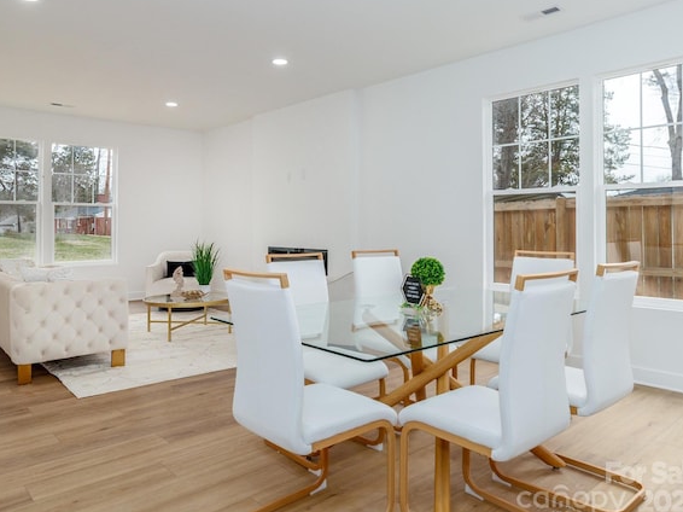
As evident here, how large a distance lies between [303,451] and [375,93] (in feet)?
15.4

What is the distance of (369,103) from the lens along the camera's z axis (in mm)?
5736

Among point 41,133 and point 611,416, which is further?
point 41,133

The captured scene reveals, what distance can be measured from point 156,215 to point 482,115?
5.50m

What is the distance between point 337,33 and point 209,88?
7.35 feet

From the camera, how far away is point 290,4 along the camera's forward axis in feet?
11.8

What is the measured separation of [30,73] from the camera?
5.22m

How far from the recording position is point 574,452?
8.65 ft

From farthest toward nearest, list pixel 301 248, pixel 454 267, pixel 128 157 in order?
pixel 128 157 > pixel 301 248 > pixel 454 267

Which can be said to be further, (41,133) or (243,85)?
(41,133)

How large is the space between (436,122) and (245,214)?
3.69m

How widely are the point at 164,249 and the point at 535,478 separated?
7062 mm

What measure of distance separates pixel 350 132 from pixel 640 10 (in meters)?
3.04

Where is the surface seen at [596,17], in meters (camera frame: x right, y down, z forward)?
(1.94, -1.81, 3.83)

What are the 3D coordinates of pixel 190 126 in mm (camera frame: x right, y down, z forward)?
(-2394, -2054, 8054)

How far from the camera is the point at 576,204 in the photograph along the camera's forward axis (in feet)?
13.7

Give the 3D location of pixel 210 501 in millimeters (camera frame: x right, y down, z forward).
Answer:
(-546, 1023, 2165)

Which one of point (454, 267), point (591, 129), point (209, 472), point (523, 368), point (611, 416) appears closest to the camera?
point (523, 368)

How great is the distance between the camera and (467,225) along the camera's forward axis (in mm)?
4840

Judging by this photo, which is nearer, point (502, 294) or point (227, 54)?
point (502, 294)

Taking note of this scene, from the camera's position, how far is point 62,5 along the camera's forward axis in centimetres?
361

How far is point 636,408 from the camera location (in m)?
3.29

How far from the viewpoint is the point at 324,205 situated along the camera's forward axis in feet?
20.5
